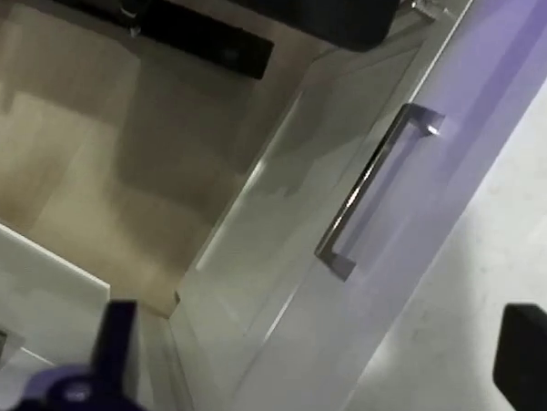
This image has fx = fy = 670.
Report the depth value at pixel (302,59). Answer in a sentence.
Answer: The distance from the camera to pixel (302,59) is 130.1 centimetres.
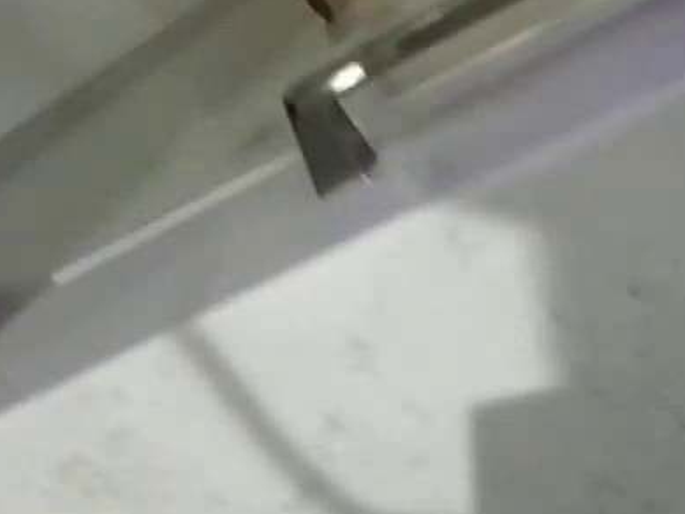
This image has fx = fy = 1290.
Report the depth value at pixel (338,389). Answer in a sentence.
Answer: The distance from the camera to pixel (338,389) is 23.5 centimetres.
